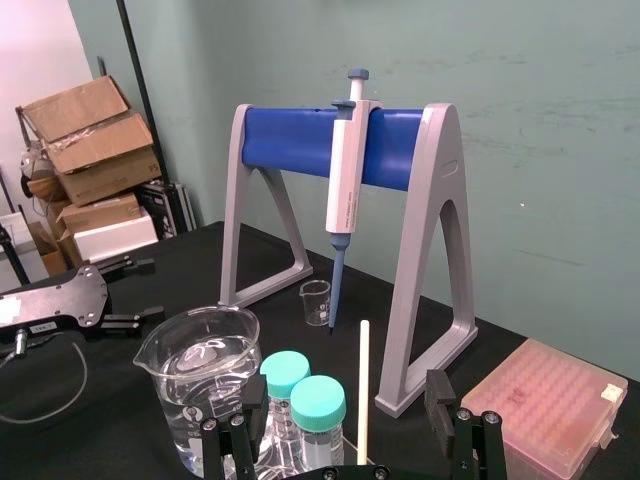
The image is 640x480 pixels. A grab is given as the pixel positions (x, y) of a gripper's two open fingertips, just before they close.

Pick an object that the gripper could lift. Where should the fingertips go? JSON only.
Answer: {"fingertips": [[346, 399], [384, 400]]}

